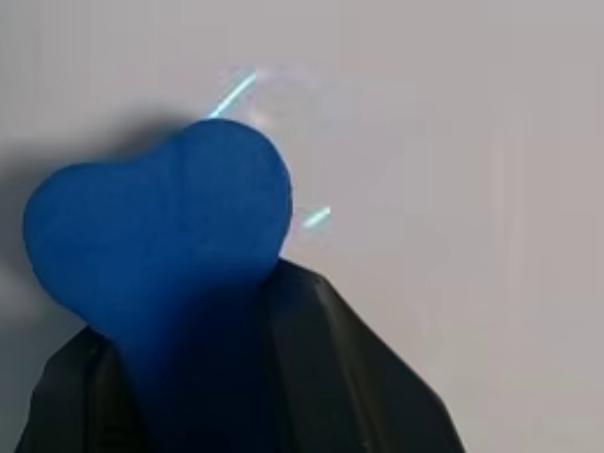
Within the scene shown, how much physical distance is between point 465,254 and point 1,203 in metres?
0.079

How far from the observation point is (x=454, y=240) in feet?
0.523

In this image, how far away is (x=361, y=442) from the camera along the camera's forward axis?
9.1 centimetres

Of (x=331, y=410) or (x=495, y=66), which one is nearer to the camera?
(x=331, y=410)

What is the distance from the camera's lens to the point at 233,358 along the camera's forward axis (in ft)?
0.418

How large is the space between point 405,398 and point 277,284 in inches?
1.02

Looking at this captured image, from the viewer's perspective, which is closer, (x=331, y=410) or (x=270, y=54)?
(x=331, y=410)

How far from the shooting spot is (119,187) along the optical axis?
120mm

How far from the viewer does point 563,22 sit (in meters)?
0.152

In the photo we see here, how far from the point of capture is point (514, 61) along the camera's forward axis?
15.3 centimetres

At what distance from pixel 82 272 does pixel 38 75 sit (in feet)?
0.138

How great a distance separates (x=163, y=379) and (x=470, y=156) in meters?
0.064

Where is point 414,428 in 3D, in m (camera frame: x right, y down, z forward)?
(0.012, 0.022, 0.100)

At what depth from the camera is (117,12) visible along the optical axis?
14.5cm

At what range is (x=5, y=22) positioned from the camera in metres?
0.143

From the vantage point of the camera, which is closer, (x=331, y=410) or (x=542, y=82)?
(x=331, y=410)

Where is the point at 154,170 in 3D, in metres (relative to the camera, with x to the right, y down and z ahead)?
(-0.020, -0.007, 0.121)

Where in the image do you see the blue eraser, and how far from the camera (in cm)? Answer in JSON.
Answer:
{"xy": [161, 235], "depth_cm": 12.2}
